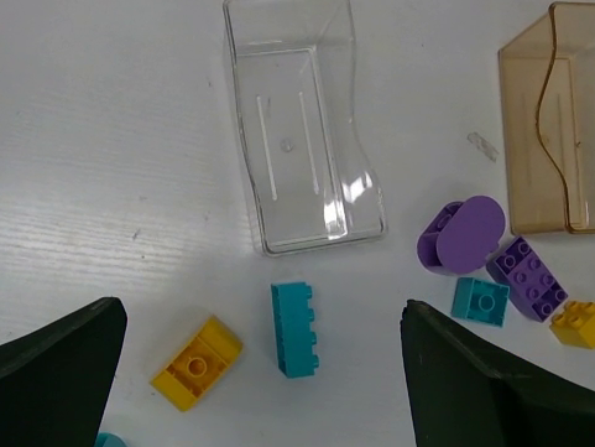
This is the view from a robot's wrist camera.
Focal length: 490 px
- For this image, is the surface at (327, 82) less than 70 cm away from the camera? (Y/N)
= Y
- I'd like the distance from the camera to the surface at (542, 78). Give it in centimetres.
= 41.6
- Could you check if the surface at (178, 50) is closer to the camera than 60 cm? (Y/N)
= Y
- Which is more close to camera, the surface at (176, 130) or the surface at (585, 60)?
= surface at (176, 130)
